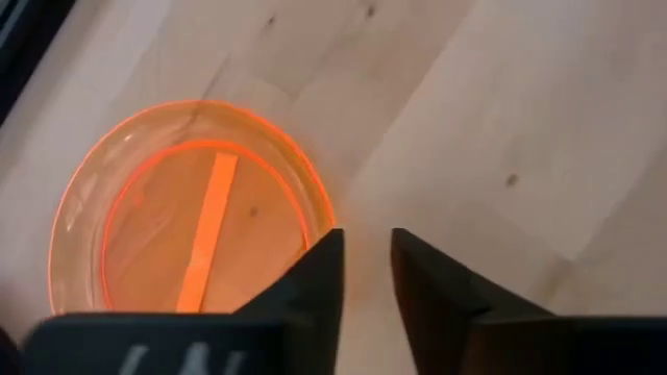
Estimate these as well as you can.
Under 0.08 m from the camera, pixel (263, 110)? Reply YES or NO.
NO

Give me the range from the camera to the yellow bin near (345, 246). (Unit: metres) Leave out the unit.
Yellow bin not visible

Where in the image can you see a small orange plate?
(188, 208)

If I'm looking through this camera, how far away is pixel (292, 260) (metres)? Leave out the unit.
0.149

